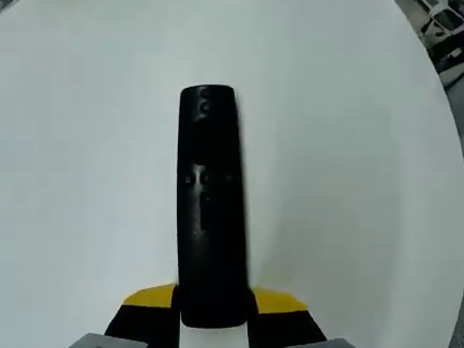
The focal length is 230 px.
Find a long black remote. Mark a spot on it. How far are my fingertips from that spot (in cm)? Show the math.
Where the fingertips would meet: pixel (212, 259), depth ≈ 12.4 cm
Long black remote: pixel (213, 292), depth ≈ 10.2 cm
Forward = object depth − fingertip depth = 10.2 − 12.4 = -2.2 cm
Right of the fingertips ≈ 0.1 cm
Down from the fingertips ≈ 1.0 cm
Total distance = √(forward² + right² + down²) = √((-2.2)² + 0.1² + 1.0²) = 2.4 cm
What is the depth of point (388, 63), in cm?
17.4
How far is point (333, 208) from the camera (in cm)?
13.6
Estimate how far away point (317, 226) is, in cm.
13.3
